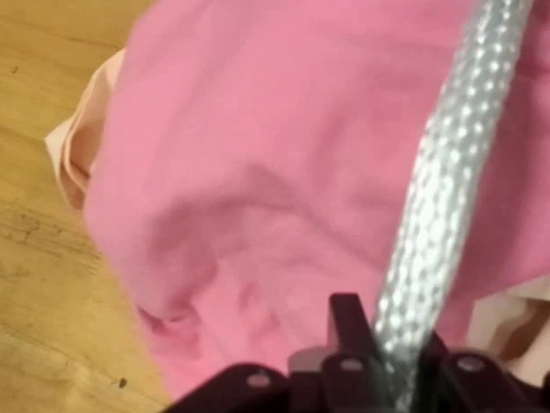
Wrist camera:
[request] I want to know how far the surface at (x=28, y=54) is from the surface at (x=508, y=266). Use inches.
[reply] Around 13.6 in, point to point.
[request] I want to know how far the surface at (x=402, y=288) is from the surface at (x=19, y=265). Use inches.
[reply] Around 12.4 in, point to point.
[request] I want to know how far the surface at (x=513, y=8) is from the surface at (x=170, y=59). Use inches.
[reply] Around 4.6 in, point to point.
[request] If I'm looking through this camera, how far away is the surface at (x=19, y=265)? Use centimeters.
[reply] About 39.7 cm.
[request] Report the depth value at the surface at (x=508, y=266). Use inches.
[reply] Its depth is about 7.0 in.
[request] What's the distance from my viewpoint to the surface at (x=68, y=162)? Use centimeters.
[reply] Roughly 34.3 cm from the viewpoint.
